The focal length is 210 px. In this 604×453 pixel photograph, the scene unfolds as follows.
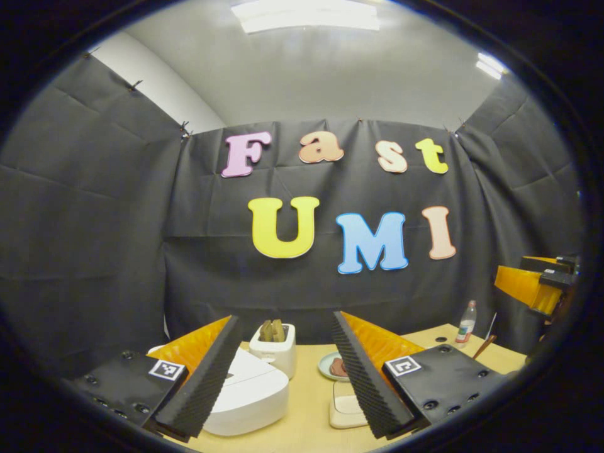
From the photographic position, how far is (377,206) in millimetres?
971

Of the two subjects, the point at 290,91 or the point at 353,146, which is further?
the point at 290,91

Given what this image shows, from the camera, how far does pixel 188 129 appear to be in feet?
4.30

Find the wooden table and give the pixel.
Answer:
(306, 415)

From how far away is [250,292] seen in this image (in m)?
0.89

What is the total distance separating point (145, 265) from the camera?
828 mm

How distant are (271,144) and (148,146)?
2.581 feet

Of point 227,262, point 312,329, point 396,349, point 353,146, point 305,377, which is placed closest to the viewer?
point 396,349

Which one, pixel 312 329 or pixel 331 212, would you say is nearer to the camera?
pixel 312 329

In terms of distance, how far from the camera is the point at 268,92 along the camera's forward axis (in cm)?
214.7

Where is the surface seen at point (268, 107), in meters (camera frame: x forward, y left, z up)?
(2.441, 0.433, 1.992)

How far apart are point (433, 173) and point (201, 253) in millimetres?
1455

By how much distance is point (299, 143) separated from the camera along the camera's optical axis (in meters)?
1.14

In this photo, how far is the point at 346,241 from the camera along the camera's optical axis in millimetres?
929

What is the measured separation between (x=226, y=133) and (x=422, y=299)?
1.66m

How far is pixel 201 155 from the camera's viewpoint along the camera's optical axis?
1.18 meters

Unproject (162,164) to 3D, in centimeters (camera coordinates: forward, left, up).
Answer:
(100.4, 88.5, 46.2)

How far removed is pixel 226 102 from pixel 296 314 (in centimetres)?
317.5
